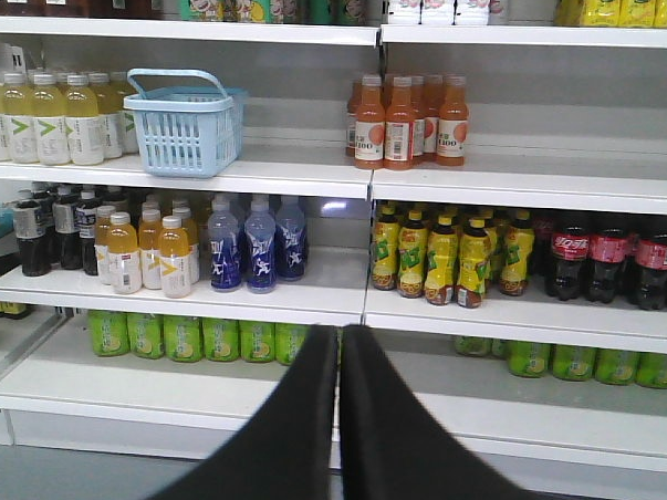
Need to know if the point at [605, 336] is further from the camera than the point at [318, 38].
Yes.

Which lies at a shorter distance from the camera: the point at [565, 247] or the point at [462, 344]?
The point at [565, 247].

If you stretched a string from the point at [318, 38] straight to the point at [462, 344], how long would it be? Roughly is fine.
88 cm.

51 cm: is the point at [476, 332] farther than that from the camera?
Yes.

